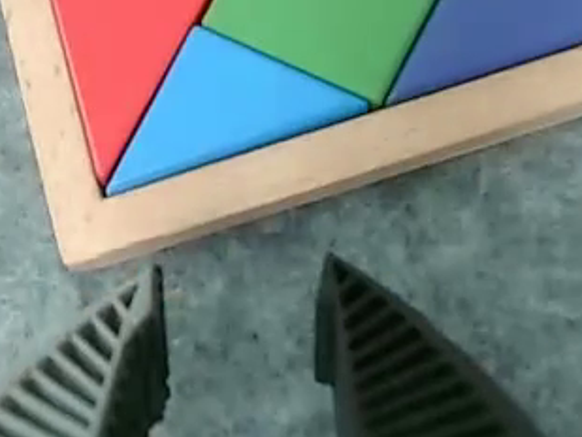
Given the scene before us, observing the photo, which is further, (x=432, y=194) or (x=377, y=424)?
(x=432, y=194)

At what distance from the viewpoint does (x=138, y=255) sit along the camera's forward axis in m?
0.141

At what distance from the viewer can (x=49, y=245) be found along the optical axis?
0.471 feet

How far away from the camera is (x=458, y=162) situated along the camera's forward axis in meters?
0.140

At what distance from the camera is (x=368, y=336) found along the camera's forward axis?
0.109 metres

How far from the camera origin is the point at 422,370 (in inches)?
4.05

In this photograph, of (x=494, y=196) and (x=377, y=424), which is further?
(x=494, y=196)

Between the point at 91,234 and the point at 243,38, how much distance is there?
4.1 centimetres

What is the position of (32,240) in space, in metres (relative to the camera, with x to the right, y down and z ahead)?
(-0.044, 0.004, 0.144)

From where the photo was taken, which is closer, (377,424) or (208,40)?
(377,424)

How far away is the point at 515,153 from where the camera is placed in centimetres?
14.0

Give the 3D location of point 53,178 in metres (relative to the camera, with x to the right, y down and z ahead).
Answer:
(-0.039, -0.007, 0.139)

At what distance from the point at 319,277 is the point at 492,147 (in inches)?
1.37

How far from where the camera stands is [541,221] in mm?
138

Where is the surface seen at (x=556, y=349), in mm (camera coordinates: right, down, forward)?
(40, 20, 137)

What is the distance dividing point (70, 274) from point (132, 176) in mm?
20

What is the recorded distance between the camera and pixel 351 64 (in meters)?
0.139

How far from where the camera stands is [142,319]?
0.359 feet

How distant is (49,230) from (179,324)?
0.028m

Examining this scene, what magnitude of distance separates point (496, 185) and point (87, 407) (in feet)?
0.247
